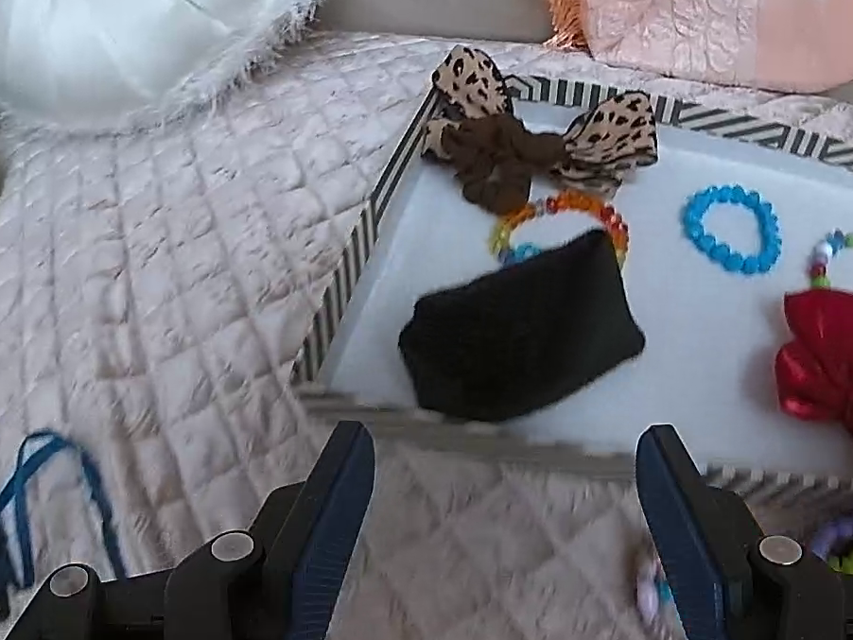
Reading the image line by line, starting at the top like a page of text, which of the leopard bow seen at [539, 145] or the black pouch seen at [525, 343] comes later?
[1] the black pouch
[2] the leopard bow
[1] the black pouch
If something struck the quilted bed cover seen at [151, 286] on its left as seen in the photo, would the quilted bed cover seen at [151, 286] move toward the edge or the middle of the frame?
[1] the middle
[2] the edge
[1] the middle
